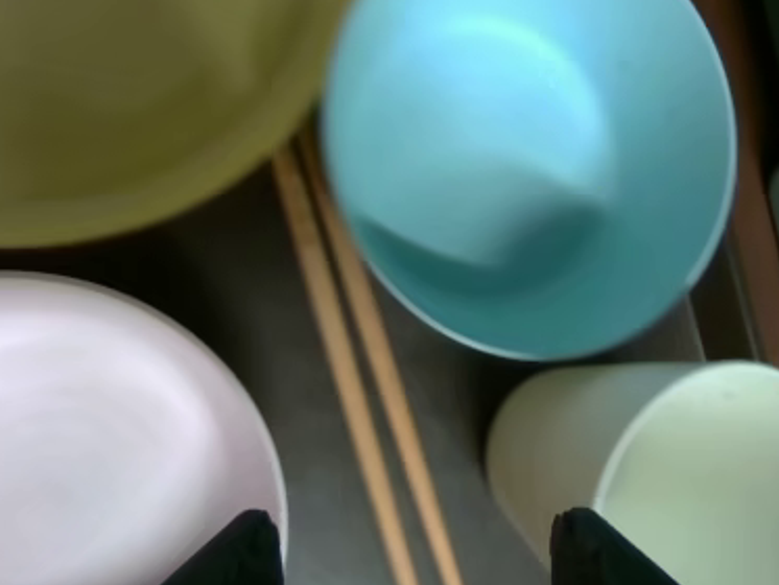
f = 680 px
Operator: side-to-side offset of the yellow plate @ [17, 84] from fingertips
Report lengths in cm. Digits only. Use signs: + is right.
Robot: -10.7
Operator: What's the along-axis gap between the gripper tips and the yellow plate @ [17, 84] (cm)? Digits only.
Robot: 12.1
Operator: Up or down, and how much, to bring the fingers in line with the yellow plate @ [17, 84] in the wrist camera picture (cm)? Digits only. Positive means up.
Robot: +4.5
